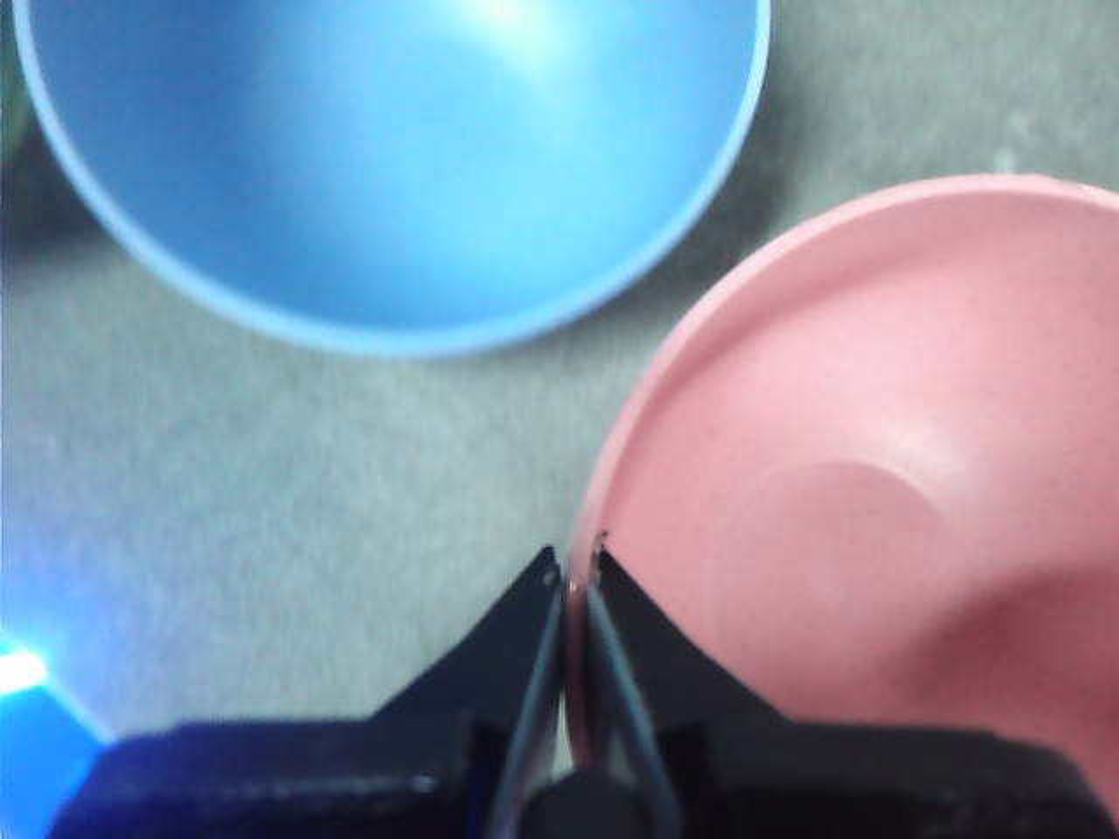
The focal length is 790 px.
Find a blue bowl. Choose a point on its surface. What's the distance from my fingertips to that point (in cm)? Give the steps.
Where the fingertips would meet: pixel (572, 569), depth ≈ 13.4 cm
Blue bowl: pixel (387, 158), depth ≈ 22.0 cm
Ahead = object depth − fingertip depth = 22.0 − 13.4 = 8.6 cm
Right of the fingertips ≈ -5.2 cm
Down from the fingertips ≈ -9.8 cm
Distance = √(ahead² + right² + down²) = √(8.6² + (-5.2)² + (-9.8)²) = 14.0 cm
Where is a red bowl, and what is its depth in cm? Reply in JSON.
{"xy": [875, 507], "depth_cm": 18.0}
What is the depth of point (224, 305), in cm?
14.9
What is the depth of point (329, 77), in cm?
21.7
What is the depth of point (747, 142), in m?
0.243
